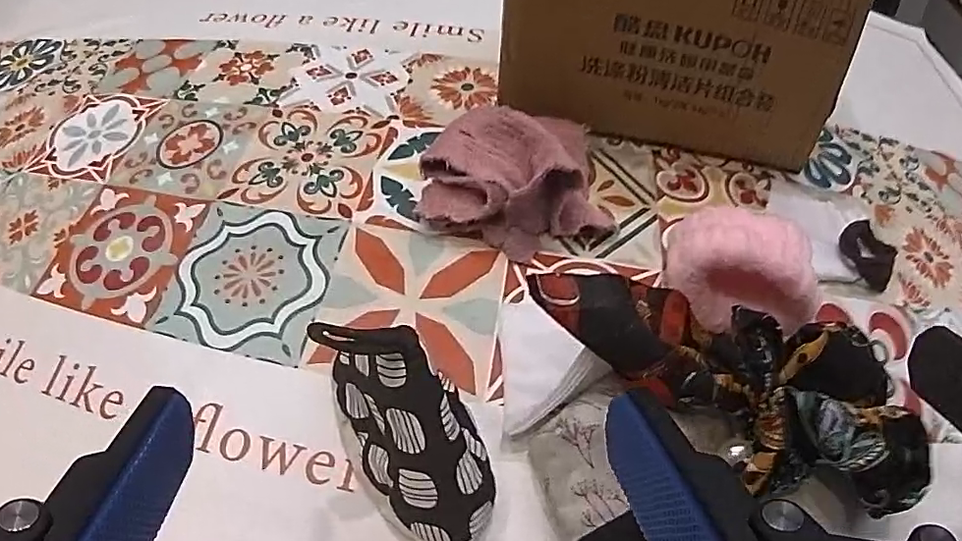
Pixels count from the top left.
Which object is physically narrower, the open cardboard box at column 682, row 36 or the dusty pink knitted cloth at column 505, row 174?
Answer:
the dusty pink knitted cloth
If the open cardboard box at column 682, row 36 were picked up and set down at the dusty pink knitted cloth at column 505, row 174, which way would it have moved across the image: left or right?
Answer:
left
the spot where the dusty pink knitted cloth at column 505, row 174 is: what camera-relative move (left/right, up/down, forward/back) gets the dark patterned scarf at column 800, row 409 there? Answer in mm.
Answer:
112 mm to the left; 108 mm up; 122 mm forward
To reach the dusty pink knitted cloth at column 505, row 174, does the fluffy pink hat need to go left or right, judging by the image?
Answer:
left
